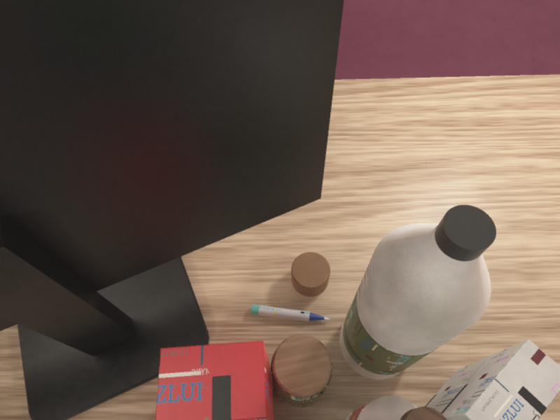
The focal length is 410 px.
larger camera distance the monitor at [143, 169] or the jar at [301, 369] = the jar
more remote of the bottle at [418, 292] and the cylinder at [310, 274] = the cylinder
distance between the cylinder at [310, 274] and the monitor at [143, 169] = 27.4 centimeters
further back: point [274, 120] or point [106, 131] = point [274, 120]
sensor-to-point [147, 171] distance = 31.2 centimeters
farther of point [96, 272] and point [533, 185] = point [533, 185]
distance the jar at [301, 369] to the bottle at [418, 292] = 16.9 centimeters
